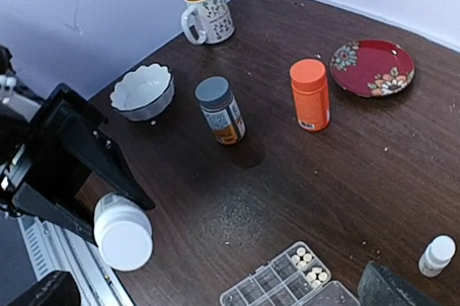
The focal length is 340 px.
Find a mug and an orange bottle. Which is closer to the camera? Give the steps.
Mug: pixel (207, 10), depth ~ 71.6 cm
Orange bottle: pixel (311, 97), depth ~ 47.8 cm
Comparison: 47.8 < 71.6
Closer to the camera: orange bottle
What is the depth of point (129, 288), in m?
0.430
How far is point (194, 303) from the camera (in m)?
0.393
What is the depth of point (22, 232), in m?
0.550
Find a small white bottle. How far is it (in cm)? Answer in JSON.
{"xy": [437, 256], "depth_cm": 28.9}
